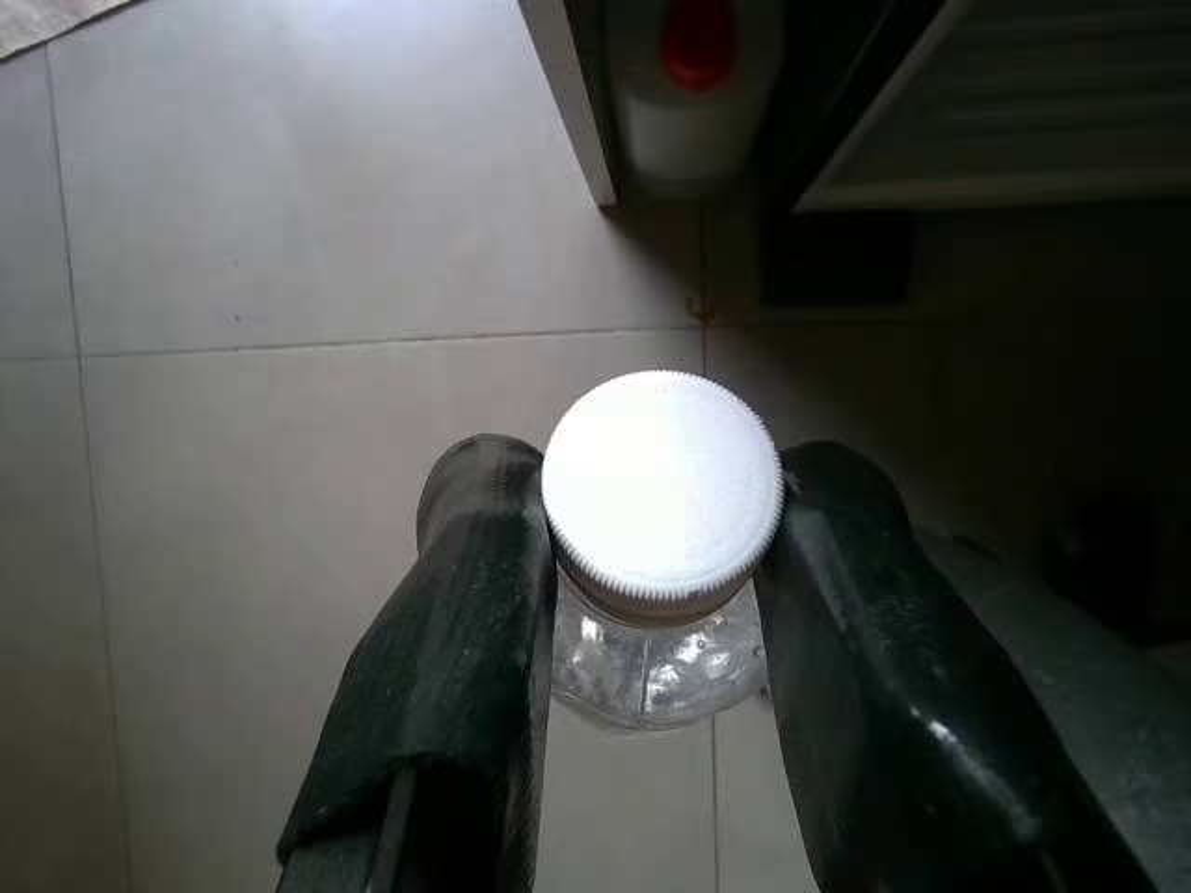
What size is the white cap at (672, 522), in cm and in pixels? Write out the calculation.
Real span: about 2.9 cm
Edge pixels: (630, 374), (699, 615)
Span in the image = sqrt((699 - 630)^2 + (615 - 374)^2) = 251 px
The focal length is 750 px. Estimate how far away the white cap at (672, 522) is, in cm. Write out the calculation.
Distance = focal length * real span / span in the image = 750 * 2.9 / 251 = 8.7 cm
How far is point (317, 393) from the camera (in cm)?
66.7
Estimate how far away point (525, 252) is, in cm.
62.8
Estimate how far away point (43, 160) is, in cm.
68.2
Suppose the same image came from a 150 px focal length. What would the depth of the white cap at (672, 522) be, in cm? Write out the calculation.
Distance = focal length * real span / span in the image = 150 * 2.9 / 251 = 1.7 cm
